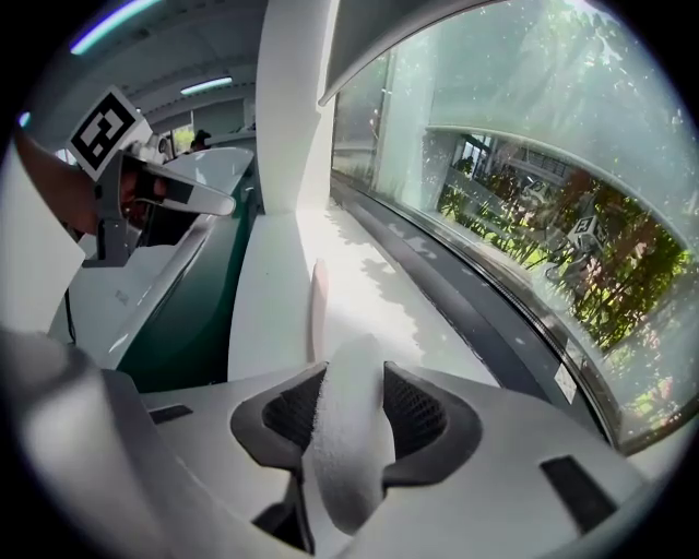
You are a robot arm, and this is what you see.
(1) Along the viewing direction, how far away is the spot at (312, 210)?
Solution: 20.0 inches
(2) Find the distance between the spot at (312, 210) and the handle seen at (318, 310).
Solution: 16.1 inches
(3) So which is further, the spot at (371, 151) or the handle seen at (318, 310)?
Solution: The spot at (371, 151)
(4) Need depth of the spot at (442, 363) from the camera.
Solution: 6.5 inches
(5) What's the 3D distance the spot at (442, 363) to the spot at (281, 241)?
Solution: 14.1 inches
(6) Tell me if the spot at (289, 353) is nearer to the camera than 5 inches. Return a boolean.
Solution: False
(7) What is the true 3D distance from the spot at (247, 142) to the spot at (371, 151)?
Solution: 39.6 inches
